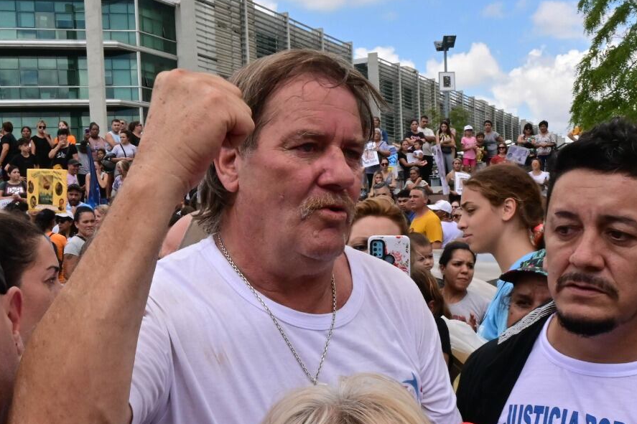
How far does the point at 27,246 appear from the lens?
2489mm

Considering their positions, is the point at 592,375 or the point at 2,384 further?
the point at 592,375

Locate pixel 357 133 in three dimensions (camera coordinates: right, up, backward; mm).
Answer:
(99, 204, -2088)

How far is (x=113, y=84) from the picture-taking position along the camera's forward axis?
178 feet

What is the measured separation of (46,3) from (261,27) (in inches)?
743

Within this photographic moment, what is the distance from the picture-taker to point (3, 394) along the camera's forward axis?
55.4 inches

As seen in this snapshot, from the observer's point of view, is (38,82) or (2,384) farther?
(38,82)

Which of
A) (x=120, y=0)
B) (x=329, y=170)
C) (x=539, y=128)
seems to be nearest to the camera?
(x=329, y=170)

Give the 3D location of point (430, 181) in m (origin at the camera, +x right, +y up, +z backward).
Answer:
(3.12, 0.86, -22.55)

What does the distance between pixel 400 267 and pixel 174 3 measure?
5434 cm

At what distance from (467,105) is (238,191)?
2618 inches

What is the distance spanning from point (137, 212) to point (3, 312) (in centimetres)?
41

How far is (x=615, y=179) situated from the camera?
2.08 meters

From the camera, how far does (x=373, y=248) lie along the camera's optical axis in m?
3.22

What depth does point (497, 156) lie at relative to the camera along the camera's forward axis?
74.9 ft

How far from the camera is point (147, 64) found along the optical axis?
53.9 meters

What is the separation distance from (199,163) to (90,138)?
1951 centimetres

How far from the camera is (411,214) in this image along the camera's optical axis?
1097 cm

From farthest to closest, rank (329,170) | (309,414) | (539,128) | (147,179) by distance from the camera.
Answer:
(539,128) → (329,170) → (309,414) → (147,179)

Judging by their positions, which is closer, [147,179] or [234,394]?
[147,179]

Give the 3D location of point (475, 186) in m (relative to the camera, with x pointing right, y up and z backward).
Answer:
(0.95, 0.15, -4.90)

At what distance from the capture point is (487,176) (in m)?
4.90

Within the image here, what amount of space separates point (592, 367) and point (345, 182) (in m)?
0.81
